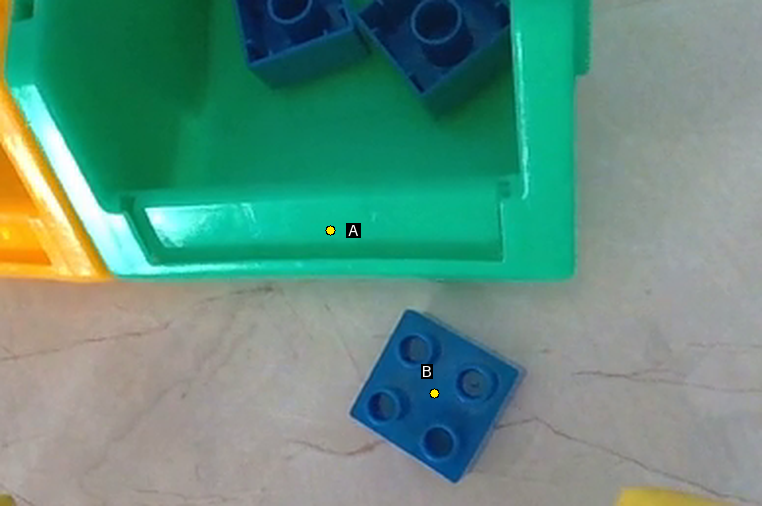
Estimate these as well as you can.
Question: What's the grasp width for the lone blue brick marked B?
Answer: Roughly 32 millimeters.

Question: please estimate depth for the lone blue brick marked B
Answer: Somewhere near 188 millimeters.

